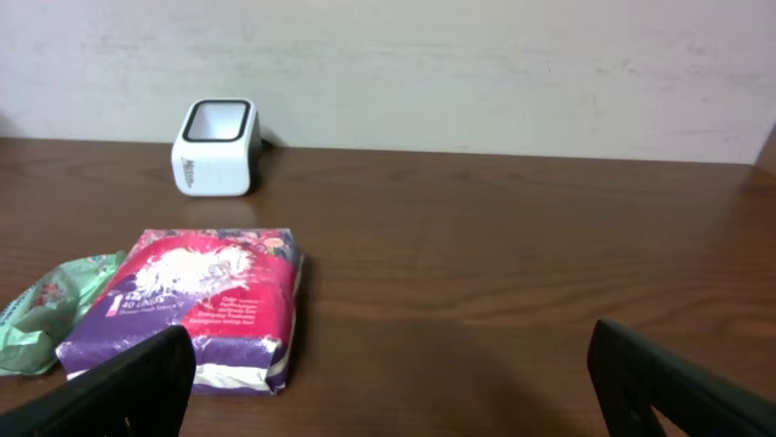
Input: The white barcode scanner: which way does the teal packet have to move to get there, right or left? Return JSON.
Output: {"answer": "right"}
Input: If the teal packet is the reference, is the white barcode scanner closer to the camera or farther away? Return JSON.
Output: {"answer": "farther"}
